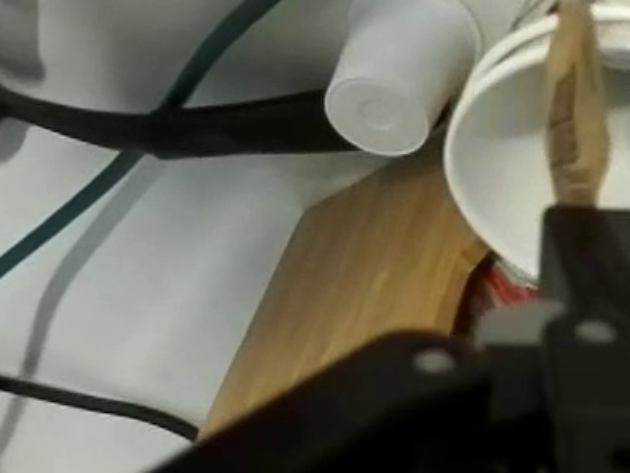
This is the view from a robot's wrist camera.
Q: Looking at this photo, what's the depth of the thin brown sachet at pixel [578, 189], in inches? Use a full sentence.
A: The picture puts the thin brown sachet at pixel [578, 189] at a depth of 7.0 inches.
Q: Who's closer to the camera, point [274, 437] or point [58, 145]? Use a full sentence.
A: Of point [274, 437] and point [58, 145], the camera is closer to point [274, 437].
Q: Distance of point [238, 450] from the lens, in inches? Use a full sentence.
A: The estimated depth of point [238, 450] from the camera is 4.2 inches.
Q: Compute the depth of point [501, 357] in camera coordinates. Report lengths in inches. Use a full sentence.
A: Relative to the camera, point [501, 357] sits at a depth of 5.1 inches.
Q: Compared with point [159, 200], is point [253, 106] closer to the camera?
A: Yes.
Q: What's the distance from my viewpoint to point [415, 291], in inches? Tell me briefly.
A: The range from the camera to point [415, 291] is 14.7 inches.
